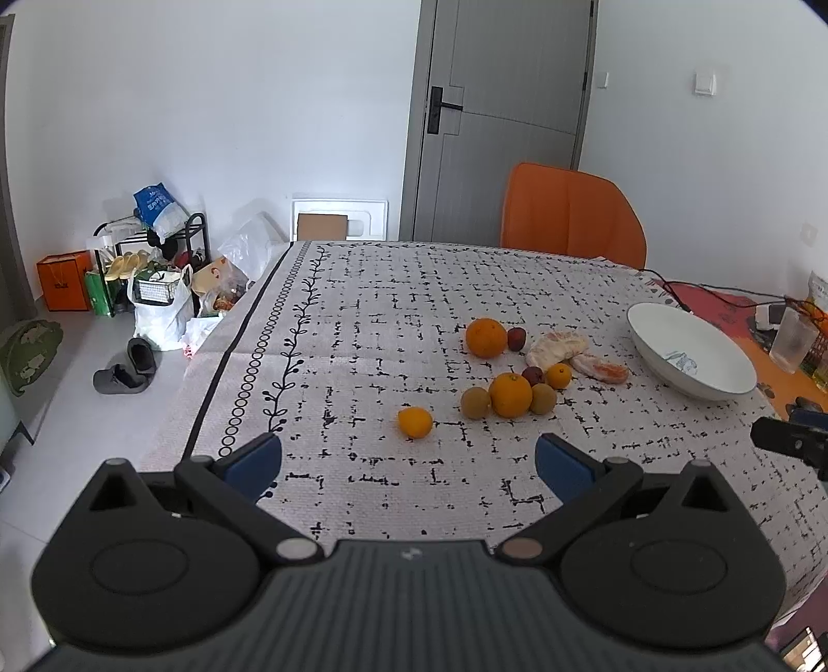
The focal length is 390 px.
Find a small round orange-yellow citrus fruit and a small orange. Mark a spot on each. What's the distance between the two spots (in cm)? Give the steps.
Small round orange-yellow citrus fruit: pixel (415, 421), depth ≈ 28.9 cm
Small orange: pixel (510, 391), depth ≈ 31.1 cm
Offset across the image ≈ 8.1 cm
Depth offset = 31.1 − 28.9 = 2.2 cm
Total distance = √(offset across the image² + depth offset²) = √(8.1² + 2.2²) = 8.4 cm
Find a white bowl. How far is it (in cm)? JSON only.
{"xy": [688, 353], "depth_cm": 43.6}
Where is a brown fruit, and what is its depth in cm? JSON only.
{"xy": [544, 397], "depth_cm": 32.0}
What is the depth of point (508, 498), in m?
0.250
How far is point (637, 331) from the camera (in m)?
0.434
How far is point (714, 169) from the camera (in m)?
0.853
